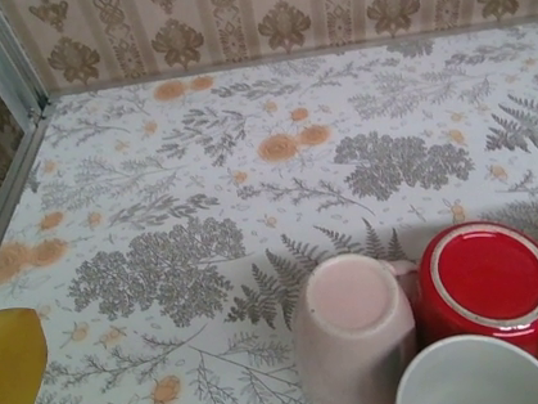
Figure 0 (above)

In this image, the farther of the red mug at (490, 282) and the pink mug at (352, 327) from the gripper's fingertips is the red mug.
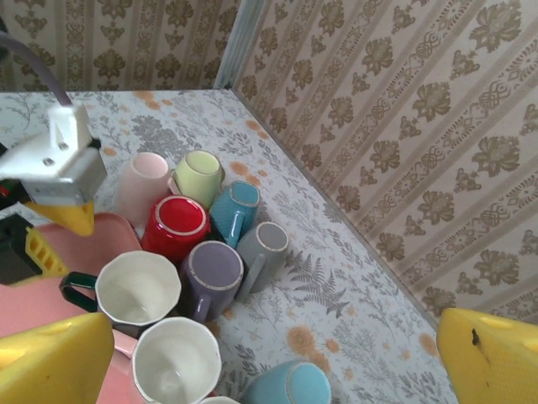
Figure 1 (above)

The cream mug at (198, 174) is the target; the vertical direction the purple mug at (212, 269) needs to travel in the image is up.
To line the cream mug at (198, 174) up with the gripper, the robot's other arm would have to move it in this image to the right.
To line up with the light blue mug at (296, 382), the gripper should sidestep right.
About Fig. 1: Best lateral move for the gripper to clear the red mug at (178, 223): right.
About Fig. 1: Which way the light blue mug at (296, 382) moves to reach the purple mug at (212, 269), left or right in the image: left.
